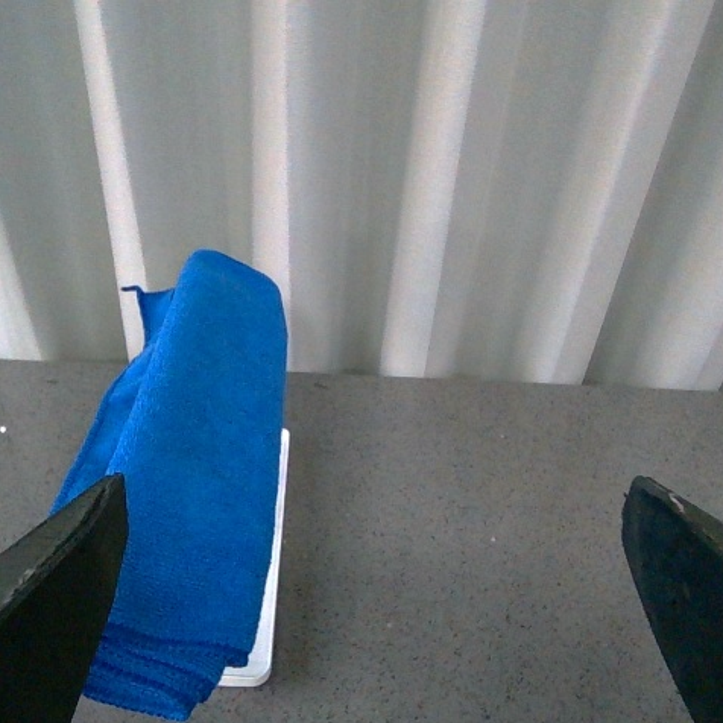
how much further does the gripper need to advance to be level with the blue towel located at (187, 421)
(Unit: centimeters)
19.2

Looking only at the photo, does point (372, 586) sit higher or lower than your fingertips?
lower

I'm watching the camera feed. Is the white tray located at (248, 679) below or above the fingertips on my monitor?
below

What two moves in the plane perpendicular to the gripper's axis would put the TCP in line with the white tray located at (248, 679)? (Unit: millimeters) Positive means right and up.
(-48, -273)

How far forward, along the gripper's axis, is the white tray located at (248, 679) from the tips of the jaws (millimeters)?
145

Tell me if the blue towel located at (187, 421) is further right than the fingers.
no

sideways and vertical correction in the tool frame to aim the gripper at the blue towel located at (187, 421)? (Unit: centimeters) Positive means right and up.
(-7.6, -11.6)

